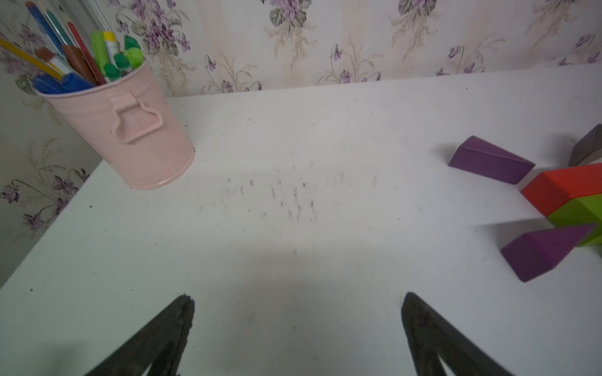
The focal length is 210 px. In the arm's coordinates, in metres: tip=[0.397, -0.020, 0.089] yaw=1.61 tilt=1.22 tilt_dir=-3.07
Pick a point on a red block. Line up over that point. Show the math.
Red block: pixel (540, 193)
Going straight down, the gripper lands at: (308, 338)
Error right in the image ≈ 0.224 m
Error up in the image ≈ 0.101 m
Image right, in the arm's axes = (cos(yaw), sin(yaw)) = (cos(1.61), sin(1.61)) = (-0.039, 0.999)
Image up, in the arm's axes = (-sin(yaw), cos(yaw)) = (-0.999, -0.039)
Move = error right × image right + error up × image up = 0.224 × (-0.039, 0.999) + 0.101 × (-0.999, -0.039) = (-0.110, 0.220) m
New position = tip + move = (0.397, -0.020) + (-0.110, 0.220) = (0.287, 0.200) m
Length of the move = √((-0.110)² + 0.220²) = 0.246 m
Already lined up (within 0.02 m)? 0.246 ≥ 0.02, so no
